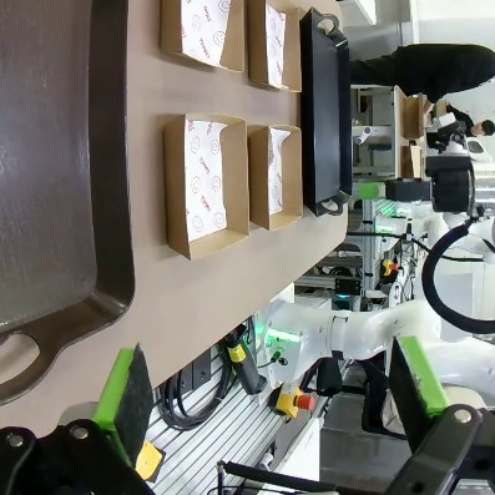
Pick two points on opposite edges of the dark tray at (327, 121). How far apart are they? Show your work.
Real size ~ 41.3 cm
Opposite edges: (324, 15), (328, 212)
Size in pixels = sqrt((328 - 324)**2 + (212 - 15)**2) = 197 px
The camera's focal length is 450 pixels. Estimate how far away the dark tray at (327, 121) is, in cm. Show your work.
Depth = focal length * real size / size in pixels = 450 * 41.3 / 197 = 94.3 cm
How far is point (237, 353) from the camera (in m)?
0.831
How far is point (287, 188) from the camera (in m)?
0.733
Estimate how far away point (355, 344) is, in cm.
96.7
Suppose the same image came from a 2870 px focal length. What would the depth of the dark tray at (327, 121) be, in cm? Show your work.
Depth = focal length * real size / size in pixels = 2870 * 41.3 / 197 = 601.7 cm
